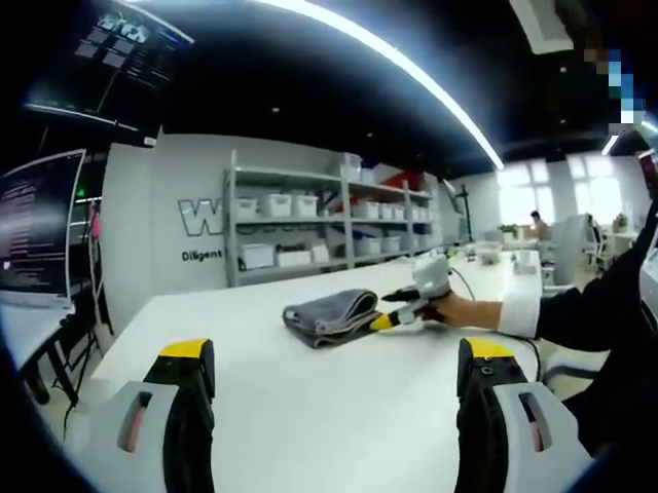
Determine whether the long ceiling light strip at (411, 72) is located at a distance greater than 100 cm from the camera. Yes or no?
Yes.

I'm trying to tell which is farther from the camera, the grey towel at (331, 315) or point (441, 158).
It's point (441, 158).

How far is point (280, 294) located from the long ceiling light strip at (411, 72)?
roughly 229 cm

From where this photo was taken, how far away is point (472, 86)?
Approximately 191 cm.

Compared with point (209, 196), is point (471, 169) closer to the camera? Yes or no?
No.

What is the distance between the camera and point (406, 166)?
Looks like 481 cm.

